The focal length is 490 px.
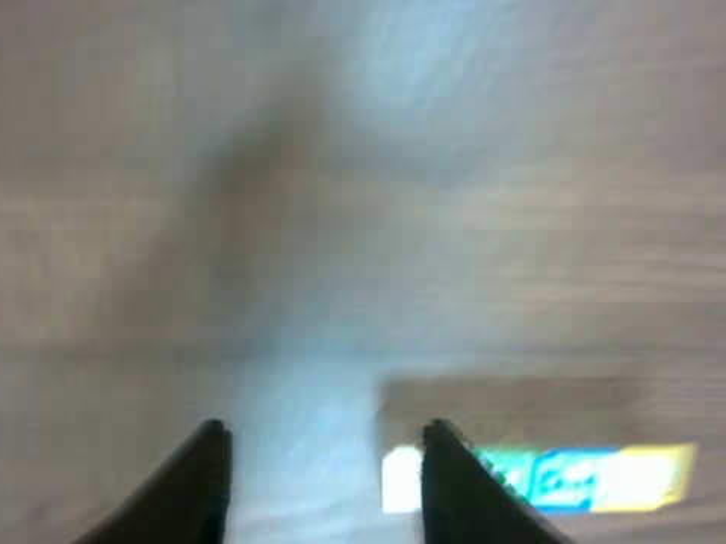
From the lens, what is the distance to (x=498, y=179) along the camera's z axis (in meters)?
0.198

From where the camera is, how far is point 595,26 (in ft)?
0.598

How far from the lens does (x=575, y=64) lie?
0.610ft

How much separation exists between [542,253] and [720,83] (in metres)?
0.086

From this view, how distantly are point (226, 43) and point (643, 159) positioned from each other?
165mm

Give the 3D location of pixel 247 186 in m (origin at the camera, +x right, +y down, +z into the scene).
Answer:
(-0.046, -0.034, 0.191)

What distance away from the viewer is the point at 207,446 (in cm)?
7.8

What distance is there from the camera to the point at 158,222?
193 millimetres

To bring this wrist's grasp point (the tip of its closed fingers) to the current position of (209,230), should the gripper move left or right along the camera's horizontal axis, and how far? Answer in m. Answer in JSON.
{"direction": "left", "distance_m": 0.053}

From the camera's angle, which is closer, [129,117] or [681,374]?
[129,117]

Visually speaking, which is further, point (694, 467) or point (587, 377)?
point (694, 467)

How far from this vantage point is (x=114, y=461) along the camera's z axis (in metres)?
0.229

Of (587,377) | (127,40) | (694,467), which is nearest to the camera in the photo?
(127,40)

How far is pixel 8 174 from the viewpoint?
182mm

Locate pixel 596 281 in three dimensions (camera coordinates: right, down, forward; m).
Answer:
(0.097, 0.004, 0.215)

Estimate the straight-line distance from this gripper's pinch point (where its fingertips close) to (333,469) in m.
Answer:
0.157

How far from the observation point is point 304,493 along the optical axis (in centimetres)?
24.2

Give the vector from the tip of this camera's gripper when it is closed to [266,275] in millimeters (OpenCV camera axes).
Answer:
(-31, -32, 109)

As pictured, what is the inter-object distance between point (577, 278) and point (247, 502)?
188 millimetres

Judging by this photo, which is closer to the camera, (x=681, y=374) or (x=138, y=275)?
(x=138, y=275)

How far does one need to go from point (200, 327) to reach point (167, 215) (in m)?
0.051

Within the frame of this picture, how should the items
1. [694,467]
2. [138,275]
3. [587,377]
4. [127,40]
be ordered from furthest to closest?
[694,467], [587,377], [138,275], [127,40]

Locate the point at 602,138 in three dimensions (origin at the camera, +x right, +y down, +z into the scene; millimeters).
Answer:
(91, -51, 195)

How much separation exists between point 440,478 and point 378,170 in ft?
0.452

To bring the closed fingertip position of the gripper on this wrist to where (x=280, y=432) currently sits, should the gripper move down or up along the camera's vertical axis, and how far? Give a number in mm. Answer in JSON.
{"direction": "down", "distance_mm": 42}

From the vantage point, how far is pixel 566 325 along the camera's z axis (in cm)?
22.1

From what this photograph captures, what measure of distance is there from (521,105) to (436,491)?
0.509ft
